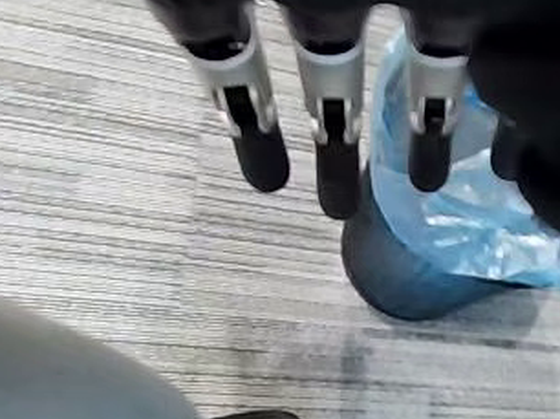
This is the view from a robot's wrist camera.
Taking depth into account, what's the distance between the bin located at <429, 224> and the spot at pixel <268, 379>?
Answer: about 0.295 m
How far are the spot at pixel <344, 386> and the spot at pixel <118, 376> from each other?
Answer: about 0.455 m
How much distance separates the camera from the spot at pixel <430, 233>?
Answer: about 0.318 m
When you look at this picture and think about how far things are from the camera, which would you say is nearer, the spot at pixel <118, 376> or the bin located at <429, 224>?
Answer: the spot at pixel <118, 376>
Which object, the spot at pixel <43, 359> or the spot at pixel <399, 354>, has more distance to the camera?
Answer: the spot at pixel <399, 354>
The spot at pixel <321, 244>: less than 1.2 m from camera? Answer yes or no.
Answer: yes
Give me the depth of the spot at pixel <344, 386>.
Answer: about 0.547 m
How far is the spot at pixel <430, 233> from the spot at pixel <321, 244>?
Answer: about 0.287 m
